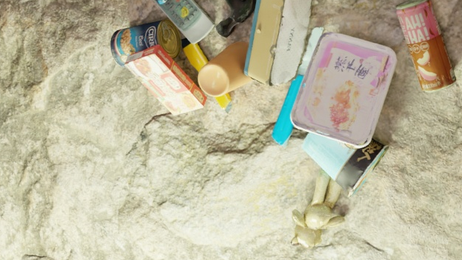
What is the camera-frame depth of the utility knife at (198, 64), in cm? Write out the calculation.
Edges: (183, 38), (230, 109)
Real size across the view ~ 15.8 cm
Size in pixels = sqrt((230 - 183)**2 + (109 - 38)**2) = 85 px
Focal length ~ 680 px
Distance from the camera = focal length * real size / size in pixels = 680 * 15.8 / 85 = 126.4 cm
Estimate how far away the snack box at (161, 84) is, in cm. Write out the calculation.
Edges: (139, 51), (194, 110)
Real size across the view ~ 14.7 cm
Size in pixels = sqrt((194 - 139)**2 + (110 - 51)**2) = 81 px
Distance from the camera = focal length * real size / size in pixels = 680 * 14.7 / 81 = 123.4 cm
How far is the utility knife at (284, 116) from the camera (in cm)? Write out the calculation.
Edges: (316, 27), (278, 144)
Real size across the view ~ 21.7 cm
Size in pixels = sqrt((316 - 278)**2 + (144 - 27)**2) = 123 px
Distance from the camera = focal length * real size / size in pixels = 680 * 21.7 / 123 = 120.0 cm
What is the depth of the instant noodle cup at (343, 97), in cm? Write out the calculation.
Edges: (359, 38), (328, 137)
Real size across the view ~ 17.0 cm
Size in pixels = sqrt((359 - 328)**2 + (137 - 38)**2) = 104 px
Distance from the camera = focal length * real size / size in pixels = 680 * 17.0 / 104 = 111.2 cm
